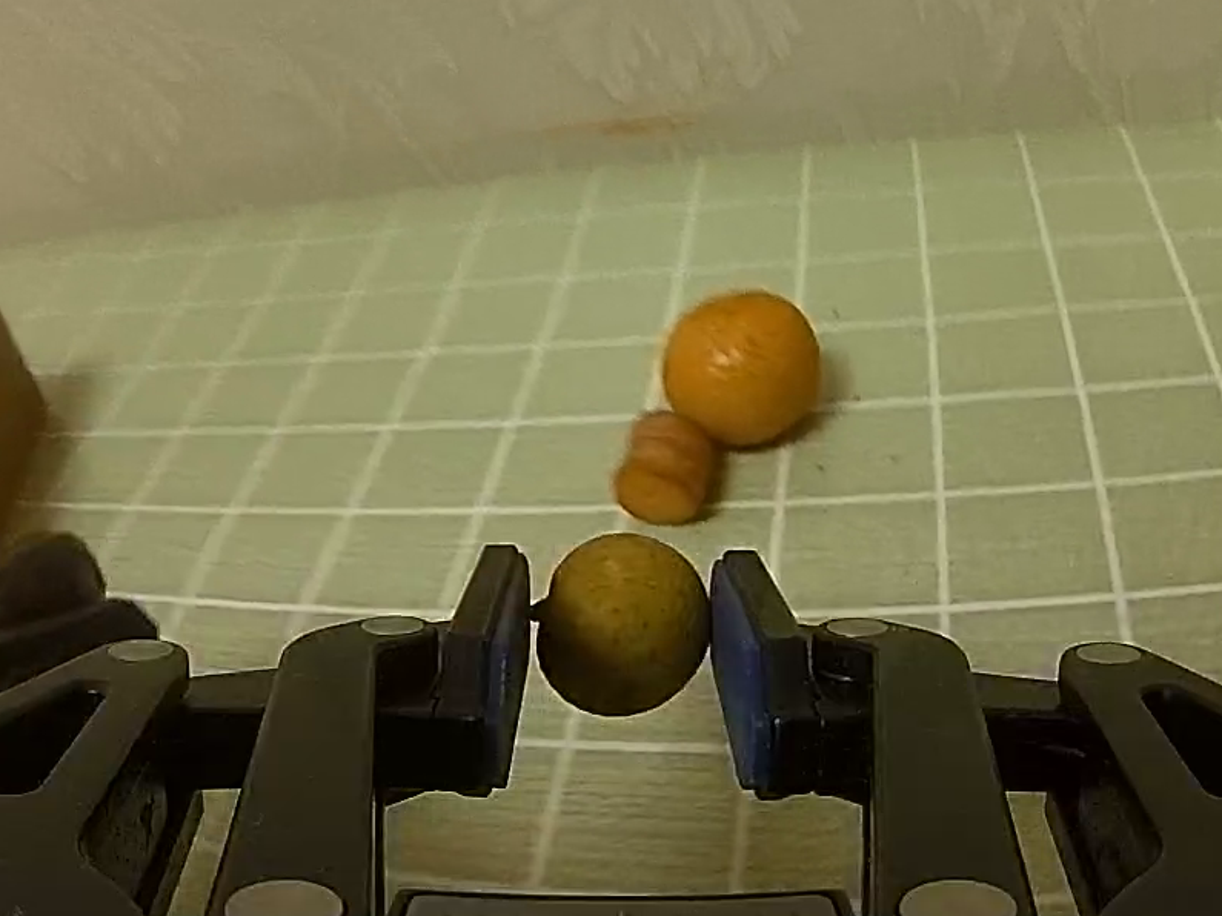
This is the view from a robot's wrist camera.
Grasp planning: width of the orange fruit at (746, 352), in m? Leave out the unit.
0.037

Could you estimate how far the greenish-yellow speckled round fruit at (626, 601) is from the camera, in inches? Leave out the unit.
4.9

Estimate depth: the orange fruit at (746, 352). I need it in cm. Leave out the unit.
26.5

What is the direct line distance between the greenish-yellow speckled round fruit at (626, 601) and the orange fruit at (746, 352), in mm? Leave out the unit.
146

